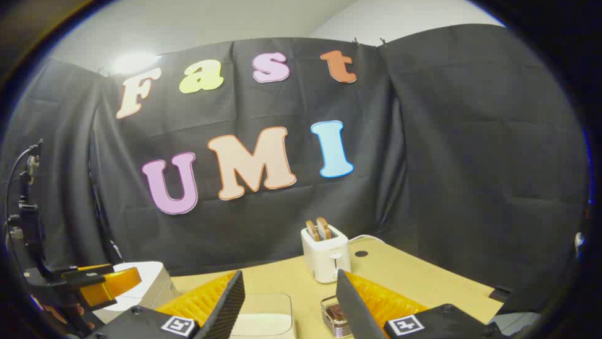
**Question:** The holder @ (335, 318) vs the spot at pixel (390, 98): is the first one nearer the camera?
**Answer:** yes

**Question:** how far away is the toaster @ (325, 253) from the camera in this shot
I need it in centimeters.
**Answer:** approx. 14.0cm

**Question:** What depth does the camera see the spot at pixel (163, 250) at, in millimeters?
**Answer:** approx. 190mm

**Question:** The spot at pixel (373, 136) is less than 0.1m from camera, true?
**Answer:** no

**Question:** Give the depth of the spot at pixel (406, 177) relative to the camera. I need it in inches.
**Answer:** approx. 10.7in

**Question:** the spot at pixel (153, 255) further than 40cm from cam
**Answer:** no

